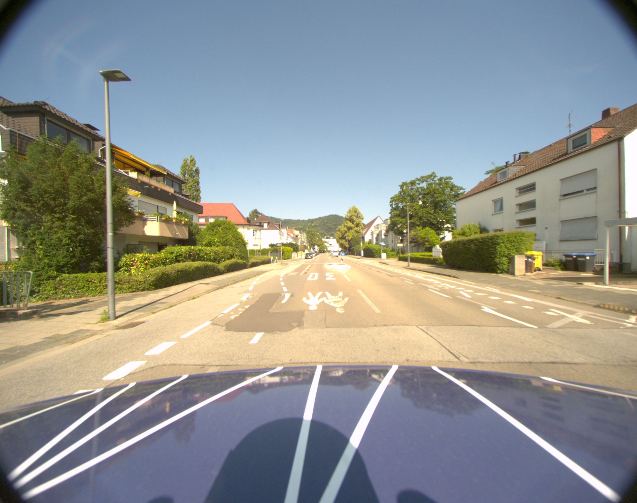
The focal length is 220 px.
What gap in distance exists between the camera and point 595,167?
44.7ft

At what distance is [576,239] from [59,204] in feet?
89.4

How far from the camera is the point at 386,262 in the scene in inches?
948

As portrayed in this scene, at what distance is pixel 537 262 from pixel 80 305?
74.7ft

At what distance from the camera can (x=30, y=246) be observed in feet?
27.4

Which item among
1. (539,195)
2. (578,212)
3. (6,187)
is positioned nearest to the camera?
(6,187)

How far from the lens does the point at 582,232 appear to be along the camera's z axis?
1449 centimetres

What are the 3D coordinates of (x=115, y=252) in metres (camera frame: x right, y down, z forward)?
(-12.78, -0.13, 14.02)

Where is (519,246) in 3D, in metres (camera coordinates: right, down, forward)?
(11.60, -0.42, 12.97)

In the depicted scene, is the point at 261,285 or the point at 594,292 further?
the point at 261,285

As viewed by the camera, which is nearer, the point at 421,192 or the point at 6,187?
the point at 6,187

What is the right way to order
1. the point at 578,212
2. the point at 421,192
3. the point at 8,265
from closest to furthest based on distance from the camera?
the point at 8,265 < the point at 578,212 < the point at 421,192

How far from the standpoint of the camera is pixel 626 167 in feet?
40.3

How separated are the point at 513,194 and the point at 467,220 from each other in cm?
652

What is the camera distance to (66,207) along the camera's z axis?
820 centimetres

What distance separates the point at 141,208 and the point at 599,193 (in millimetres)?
29138

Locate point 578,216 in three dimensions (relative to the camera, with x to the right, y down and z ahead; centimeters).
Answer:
(1700, -248, 1467)

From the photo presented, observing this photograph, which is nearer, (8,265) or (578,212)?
(8,265)

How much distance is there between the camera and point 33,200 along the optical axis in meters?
7.78

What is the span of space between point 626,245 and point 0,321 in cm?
2574

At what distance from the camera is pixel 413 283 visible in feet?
31.0

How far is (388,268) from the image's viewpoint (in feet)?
54.2

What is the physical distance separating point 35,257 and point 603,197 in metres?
28.3
